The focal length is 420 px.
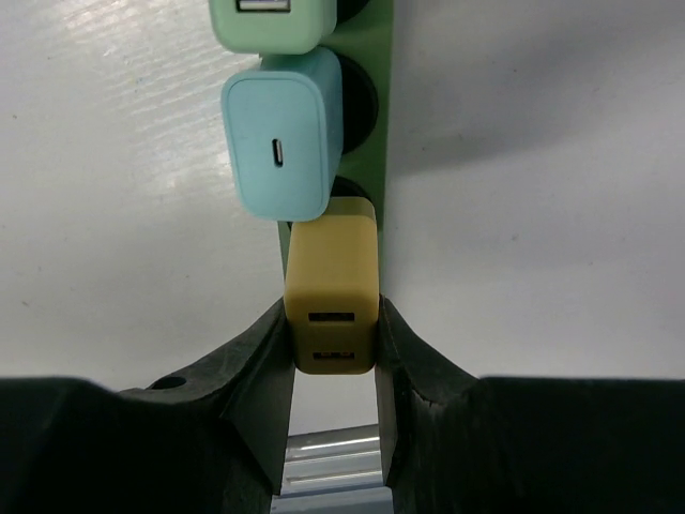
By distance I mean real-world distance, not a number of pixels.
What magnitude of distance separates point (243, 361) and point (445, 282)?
161 millimetres

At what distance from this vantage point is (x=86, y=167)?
0.197 metres

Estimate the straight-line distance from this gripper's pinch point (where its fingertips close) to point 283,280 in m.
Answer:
0.088

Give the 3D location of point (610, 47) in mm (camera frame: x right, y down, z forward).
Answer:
(101, -81, 162)

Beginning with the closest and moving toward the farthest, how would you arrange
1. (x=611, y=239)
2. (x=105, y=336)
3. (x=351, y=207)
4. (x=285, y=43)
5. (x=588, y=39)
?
1. (x=285, y=43)
2. (x=351, y=207)
3. (x=588, y=39)
4. (x=611, y=239)
5. (x=105, y=336)

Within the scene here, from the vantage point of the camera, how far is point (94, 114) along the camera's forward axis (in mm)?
183

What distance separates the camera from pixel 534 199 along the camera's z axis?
0.655ft

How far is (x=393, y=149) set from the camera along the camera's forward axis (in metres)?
0.188

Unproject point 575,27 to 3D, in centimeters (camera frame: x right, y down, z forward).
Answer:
(8.5, -8.7, 15.8)

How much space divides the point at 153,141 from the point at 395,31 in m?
0.116

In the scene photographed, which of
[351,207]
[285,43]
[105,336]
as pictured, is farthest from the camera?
[105,336]

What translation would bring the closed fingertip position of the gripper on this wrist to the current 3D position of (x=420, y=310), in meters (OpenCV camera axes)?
(0.045, 0.013, 0.092)

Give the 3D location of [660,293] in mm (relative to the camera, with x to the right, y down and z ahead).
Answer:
(171, 21, 229)

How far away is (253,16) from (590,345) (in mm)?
255

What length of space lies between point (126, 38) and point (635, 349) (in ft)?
1.022

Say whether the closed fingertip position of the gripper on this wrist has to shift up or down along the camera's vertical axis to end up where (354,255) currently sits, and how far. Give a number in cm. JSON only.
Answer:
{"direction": "up", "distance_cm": 1.8}

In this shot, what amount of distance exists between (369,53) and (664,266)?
19.1 centimetres

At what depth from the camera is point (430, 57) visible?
16.6 cm

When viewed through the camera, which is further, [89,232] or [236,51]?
[89,232]

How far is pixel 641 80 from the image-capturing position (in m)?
0.168

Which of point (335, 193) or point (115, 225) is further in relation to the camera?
point (115, 225)

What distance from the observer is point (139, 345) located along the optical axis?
0.870 feet

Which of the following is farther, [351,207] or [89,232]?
[89,232]

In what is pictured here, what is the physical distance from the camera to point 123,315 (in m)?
0.251

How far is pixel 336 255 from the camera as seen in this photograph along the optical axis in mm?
125

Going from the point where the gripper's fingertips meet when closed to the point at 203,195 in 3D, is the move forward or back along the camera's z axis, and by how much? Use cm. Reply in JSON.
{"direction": "forward", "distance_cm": 5.4}

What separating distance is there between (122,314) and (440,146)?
0.206 metres
